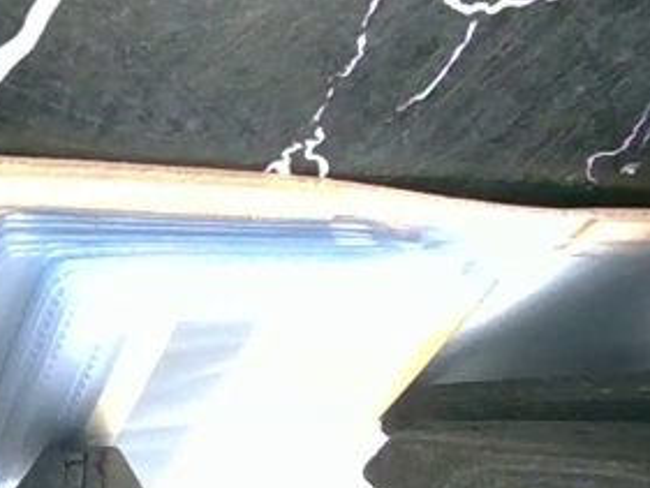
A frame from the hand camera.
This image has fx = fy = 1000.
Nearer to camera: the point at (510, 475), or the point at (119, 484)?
point at (119, 484)
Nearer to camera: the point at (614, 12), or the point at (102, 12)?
point at (102, 12)
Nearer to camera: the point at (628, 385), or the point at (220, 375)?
point at (220, 375)
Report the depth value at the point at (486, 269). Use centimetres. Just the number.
15.7
